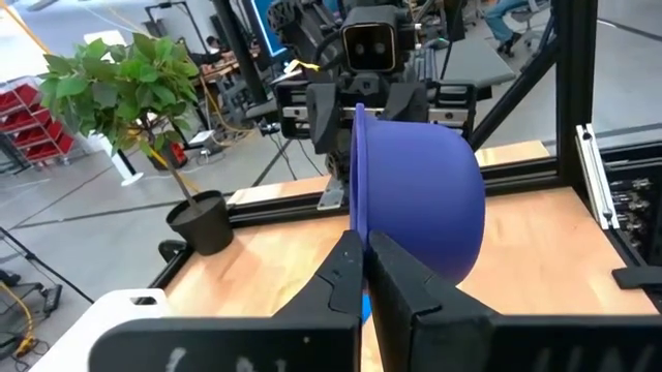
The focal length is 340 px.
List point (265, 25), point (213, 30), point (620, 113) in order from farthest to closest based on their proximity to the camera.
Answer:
1. point (213, 30)
2. point (620, 113)
3. point (265, 25)

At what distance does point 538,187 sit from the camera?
54.9 cm

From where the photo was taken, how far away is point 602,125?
7.657 ft

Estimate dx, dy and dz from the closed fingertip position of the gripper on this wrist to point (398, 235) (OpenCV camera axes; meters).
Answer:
(0.011, -0.004, 0.000)

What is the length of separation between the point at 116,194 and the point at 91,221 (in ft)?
2.172

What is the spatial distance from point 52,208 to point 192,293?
5279mm

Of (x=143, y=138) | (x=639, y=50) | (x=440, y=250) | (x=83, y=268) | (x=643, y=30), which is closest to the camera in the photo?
(x=440, y=250)

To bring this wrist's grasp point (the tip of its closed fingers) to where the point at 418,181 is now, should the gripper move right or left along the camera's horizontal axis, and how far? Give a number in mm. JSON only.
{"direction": "right", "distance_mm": 18}

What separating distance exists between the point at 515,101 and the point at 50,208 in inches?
226.44

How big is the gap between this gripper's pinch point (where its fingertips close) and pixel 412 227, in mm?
17

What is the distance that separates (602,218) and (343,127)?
1.284ft

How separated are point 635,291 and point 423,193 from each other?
1.328 ft

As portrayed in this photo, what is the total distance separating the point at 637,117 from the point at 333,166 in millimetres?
2693

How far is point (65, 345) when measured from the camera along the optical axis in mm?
464

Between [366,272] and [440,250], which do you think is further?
[440,250]

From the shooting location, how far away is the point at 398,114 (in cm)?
25.8

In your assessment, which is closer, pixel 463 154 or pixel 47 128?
pixel 463 154

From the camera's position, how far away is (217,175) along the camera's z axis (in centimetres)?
372.9

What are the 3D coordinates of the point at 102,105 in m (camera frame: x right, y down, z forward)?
(-0.328, -0.118, 0.471)

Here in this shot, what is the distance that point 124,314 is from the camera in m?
0.528

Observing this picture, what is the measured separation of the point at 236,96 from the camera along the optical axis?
200.71 inches

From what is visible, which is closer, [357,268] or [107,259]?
[357,268]

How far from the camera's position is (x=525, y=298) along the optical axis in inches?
15.53

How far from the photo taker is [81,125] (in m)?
0.502

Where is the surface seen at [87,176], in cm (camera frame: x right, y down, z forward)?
(-380.8, -20.1, 512.4)

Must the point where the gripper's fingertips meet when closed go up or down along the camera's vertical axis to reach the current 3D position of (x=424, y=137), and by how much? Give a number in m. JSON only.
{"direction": "up", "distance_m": 0.038}

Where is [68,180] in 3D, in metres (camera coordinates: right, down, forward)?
(-4.039, -0.135, 5.049)
